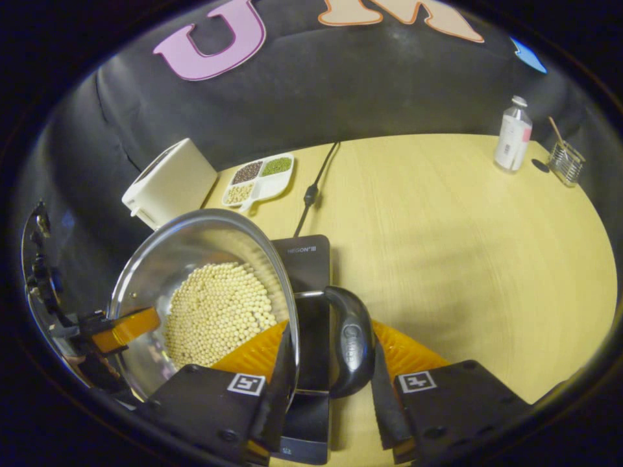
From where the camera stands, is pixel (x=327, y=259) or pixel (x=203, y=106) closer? Pixel (x=327, y=259)
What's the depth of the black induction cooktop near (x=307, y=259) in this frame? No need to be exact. Roughly 9 inches
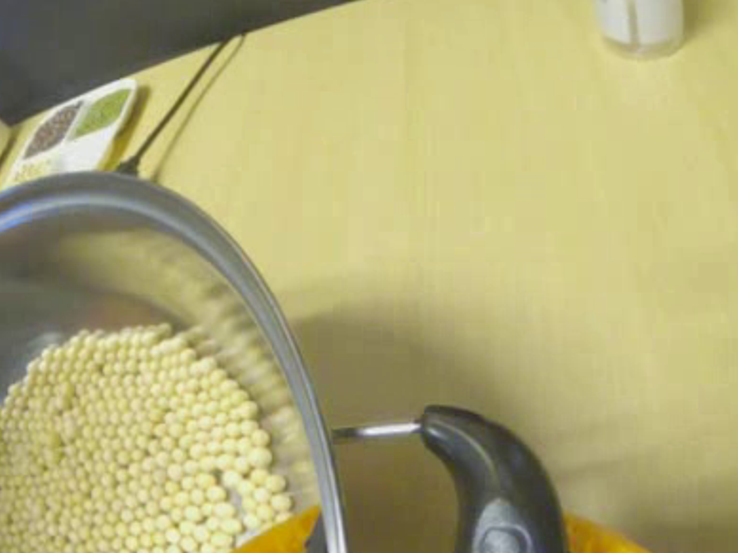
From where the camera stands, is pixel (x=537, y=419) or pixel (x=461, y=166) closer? Pixel (x=537, y=419)
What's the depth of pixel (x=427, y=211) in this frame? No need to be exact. Roughly 14 inches
